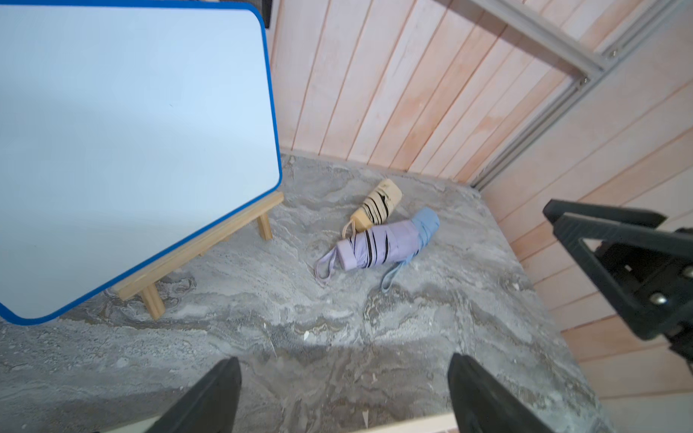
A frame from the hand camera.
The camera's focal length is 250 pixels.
What's the range from the camera to the cream striped umbrella at x=377, y=205 (millimetres)? The camera sees the cream striped umbrella at x=377, y=205 at a depth of 520 mm.
So how far is the small wooden easel at x=187, y=249 from the blue umbrella at x=425, y=222 (millimetres)? The actual distance between the small wooden easel at x=187, y=249 and the blue umbrella at x=425, y=222 is close to 438 mm.
I'd like to know the distance between the cream striped umbrella at x=377, y=205 and the lilac umbrella at x=380, y=246. Measure in millimetres. The lilac umbrella at x=380, y=246 lies at a distance from the cream striped umbrella at x=377, y=205 of about 103 mm.
Work out how far the lilac umbrella at x=380, y=246 is from the camera's viewpoint. Measure in millimetres. Seen from the camera, the lilac umbrella at x=380, y=246 lies at a depth of 445 mm.
From the camera's viewpoint, is the small wooden easel at x=187, y=249 closer in than the blue umbrella at x=425, y=222? (Y/N) Y
Please compare the point at x=96, y=388 and the point at x=225, y=426 and say which is nearer to the camera. From the camera's viewpoint, the closer of the point at x=96, y=388 and the point at x=225, y=426 is the point at x=225, y=426.
what is distance of the point at x=302, y=8 to the camera
Measure in millimetres. As far as I can tell, the point at x=302, y=8 is 412 mm from the camera.
Of the point at x=488, y=10 and the point at x=209, y=405, which sits deeper in the scene? Of the point at x=488, y=10 and the point at x=209, y=405, the one sitting further away is the point at x=488, y=10.
